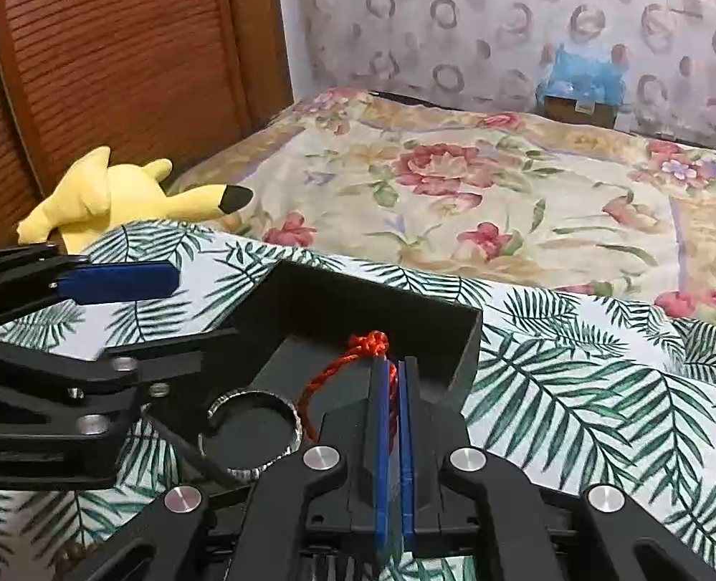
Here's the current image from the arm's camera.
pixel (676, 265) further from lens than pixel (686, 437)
Yes
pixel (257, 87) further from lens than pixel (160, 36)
Yes
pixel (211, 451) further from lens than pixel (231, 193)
No
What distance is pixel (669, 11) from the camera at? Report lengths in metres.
1.17
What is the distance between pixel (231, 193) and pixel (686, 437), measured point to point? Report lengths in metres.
0.77
